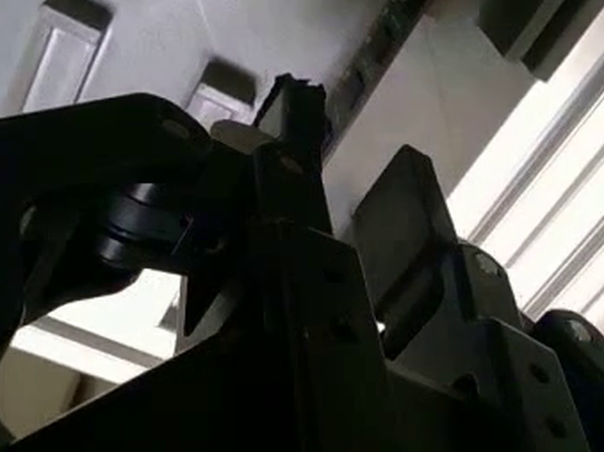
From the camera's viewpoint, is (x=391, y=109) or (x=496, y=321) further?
(x=391, y=109)

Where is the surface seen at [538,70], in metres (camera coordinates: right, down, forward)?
(0.064, -0.042, 0.185)

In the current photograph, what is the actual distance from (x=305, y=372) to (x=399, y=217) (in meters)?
0.066

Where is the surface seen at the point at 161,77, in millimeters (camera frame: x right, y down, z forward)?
(-41, -44, 206)

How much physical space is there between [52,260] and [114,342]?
0.649 feet

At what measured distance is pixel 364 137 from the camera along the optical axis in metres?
0.219

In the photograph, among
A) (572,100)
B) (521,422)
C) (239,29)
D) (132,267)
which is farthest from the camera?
(572,100)

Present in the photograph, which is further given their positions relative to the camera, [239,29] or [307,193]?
[239,29]

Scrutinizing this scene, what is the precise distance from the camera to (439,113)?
214mm

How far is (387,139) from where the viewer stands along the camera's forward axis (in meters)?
0.219

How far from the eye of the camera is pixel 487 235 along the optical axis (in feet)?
0.820

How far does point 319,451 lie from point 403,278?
0.061 metres

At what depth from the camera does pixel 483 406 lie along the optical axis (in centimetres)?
8.8

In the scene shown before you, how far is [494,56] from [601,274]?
104mm

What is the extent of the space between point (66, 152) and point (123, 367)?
0.207 meters

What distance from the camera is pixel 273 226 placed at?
0.313ft

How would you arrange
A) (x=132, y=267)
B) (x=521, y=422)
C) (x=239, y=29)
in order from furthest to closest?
(x=239, y=29)
(x=132, y=267)
(x=521, y=422)

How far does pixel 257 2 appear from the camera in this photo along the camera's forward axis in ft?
0.640

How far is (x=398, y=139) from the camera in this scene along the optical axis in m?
0.219

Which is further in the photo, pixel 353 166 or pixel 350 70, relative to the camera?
pixel 353 166

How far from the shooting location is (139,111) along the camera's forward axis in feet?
0.339

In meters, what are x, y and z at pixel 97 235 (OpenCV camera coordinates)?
(-0.028, 0.001, 0.099)

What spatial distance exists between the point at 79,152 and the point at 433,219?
0.209ft
